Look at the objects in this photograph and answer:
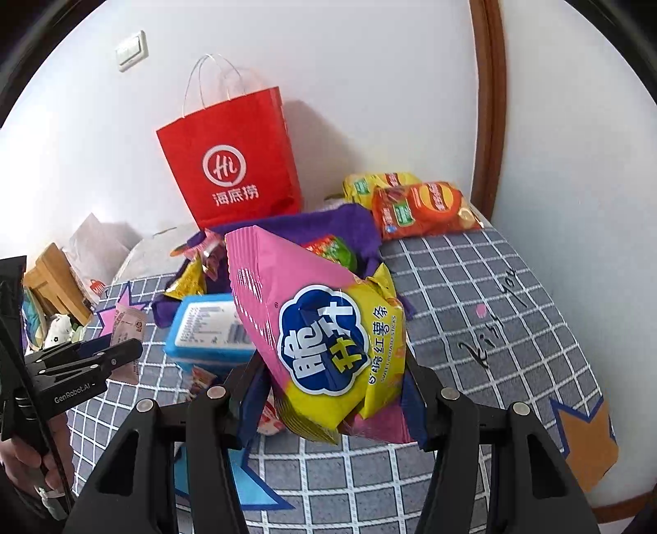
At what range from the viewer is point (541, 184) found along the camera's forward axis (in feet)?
1.201

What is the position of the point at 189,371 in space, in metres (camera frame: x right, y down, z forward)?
(-0.192, 0.122, 0.281)

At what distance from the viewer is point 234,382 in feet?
0.267

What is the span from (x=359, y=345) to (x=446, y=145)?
2.020 ft

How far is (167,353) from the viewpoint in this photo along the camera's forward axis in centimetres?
25.0

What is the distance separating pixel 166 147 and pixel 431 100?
559 mm

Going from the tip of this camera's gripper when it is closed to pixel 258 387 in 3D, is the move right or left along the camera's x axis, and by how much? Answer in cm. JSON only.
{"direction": "left", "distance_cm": 2.9}

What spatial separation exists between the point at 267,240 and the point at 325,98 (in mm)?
491

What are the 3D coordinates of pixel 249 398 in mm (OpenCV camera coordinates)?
(-28, 39, 74)

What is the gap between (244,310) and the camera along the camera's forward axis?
9.9 centimetres

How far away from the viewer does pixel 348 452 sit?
0.661ft

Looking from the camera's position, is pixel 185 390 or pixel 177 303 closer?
pixel 185 390

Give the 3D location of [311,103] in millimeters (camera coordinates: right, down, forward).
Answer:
(-46, -368, 433)

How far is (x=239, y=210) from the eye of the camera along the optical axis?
46.4 cm

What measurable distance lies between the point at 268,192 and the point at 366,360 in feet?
1.400

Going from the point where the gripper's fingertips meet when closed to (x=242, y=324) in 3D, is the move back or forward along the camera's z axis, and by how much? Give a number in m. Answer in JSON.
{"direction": "forward", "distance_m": 0.130}

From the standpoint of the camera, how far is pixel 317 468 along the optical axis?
19.1cm

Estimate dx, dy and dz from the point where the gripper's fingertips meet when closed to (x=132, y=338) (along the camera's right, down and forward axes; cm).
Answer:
(-18.4, 1.7, 4.3)

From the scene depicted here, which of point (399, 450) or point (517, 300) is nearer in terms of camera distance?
point (399, 450)

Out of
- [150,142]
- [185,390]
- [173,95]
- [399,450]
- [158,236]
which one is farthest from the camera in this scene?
[158,236]

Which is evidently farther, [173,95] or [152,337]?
[173,95]

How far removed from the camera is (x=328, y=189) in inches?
22.76

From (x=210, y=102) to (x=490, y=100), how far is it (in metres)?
0.630

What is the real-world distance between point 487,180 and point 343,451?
66.8cm

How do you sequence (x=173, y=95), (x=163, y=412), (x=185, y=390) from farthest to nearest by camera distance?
(x=173, y=95)
(x=185, y=390)
(x=163, y=412)

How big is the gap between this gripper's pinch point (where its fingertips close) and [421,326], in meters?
0.198

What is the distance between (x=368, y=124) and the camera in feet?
1.557
